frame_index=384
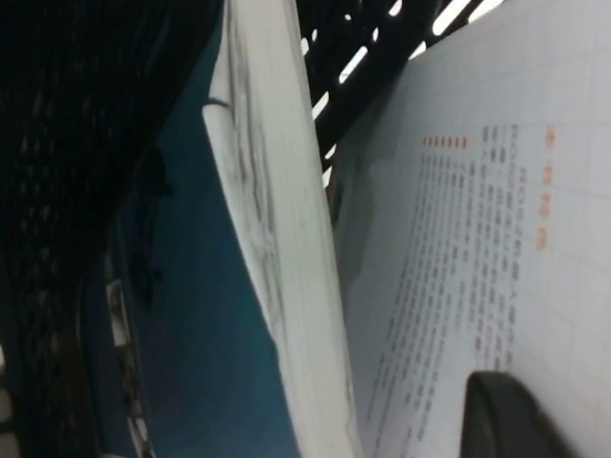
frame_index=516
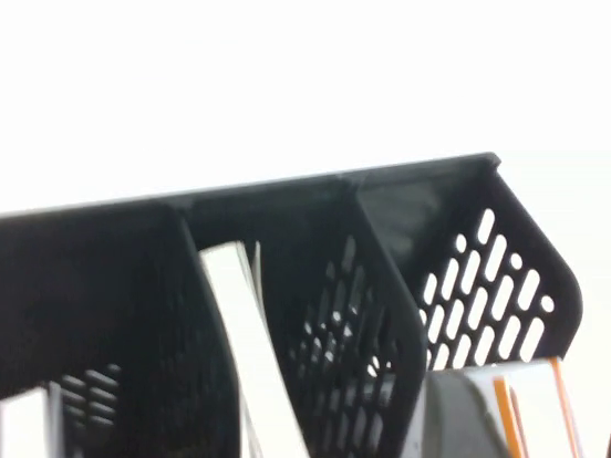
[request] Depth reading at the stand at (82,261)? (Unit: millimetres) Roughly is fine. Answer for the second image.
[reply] It's about 270 mm away.
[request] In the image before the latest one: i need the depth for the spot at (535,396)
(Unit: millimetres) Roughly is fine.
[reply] Around 103 mm.
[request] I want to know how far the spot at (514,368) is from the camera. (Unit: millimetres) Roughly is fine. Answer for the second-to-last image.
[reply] The spot at (514,368) sits about 114 mm away.
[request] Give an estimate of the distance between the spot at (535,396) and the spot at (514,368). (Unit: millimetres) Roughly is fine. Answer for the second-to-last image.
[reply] Roughly 10 mm in a straight line.
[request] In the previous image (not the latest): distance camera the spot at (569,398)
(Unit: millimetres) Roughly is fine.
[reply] Maybe 95 mm.
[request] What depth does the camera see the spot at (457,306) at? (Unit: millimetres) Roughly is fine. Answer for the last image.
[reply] It's roughly 388 mm from the lens.
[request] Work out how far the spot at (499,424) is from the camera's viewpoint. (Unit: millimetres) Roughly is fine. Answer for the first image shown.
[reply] The spot at (499,424) sits about 90 mm away.
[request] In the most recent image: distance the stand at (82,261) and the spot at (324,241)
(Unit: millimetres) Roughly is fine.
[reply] They're about 117 mm apart.
